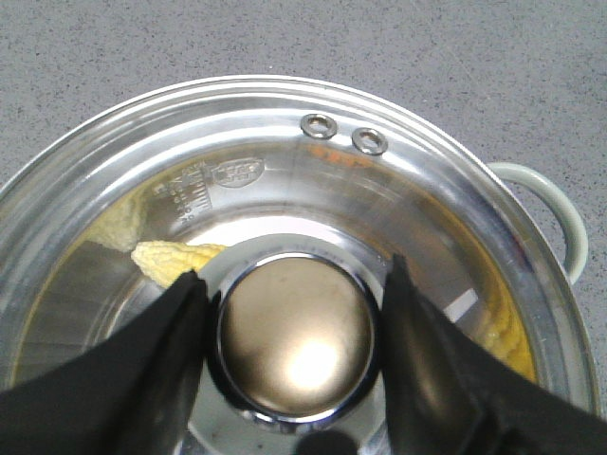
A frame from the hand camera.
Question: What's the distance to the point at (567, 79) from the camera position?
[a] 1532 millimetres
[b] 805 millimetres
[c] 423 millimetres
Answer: [c] 423 millimetres

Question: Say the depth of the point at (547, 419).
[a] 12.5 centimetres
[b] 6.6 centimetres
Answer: [b] 6.6 centimetres

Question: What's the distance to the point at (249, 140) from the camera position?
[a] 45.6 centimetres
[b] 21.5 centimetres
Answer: [b] 21.5 centimetres

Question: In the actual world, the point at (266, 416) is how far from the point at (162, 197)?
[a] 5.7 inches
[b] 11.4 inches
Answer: [a] 5.7 inches

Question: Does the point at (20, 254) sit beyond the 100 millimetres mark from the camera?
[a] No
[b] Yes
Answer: [b] Yes

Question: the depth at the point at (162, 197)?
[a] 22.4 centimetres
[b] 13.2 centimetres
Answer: [a] 22.4 centimetres

